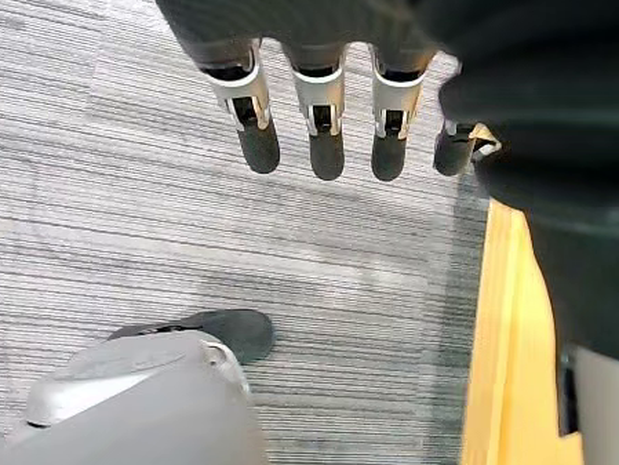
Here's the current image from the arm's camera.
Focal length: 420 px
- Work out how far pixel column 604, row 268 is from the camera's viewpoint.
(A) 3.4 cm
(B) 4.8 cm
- (B)
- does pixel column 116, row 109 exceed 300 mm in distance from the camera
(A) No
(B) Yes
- (B)
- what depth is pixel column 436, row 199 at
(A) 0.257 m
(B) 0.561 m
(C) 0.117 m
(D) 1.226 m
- (B)
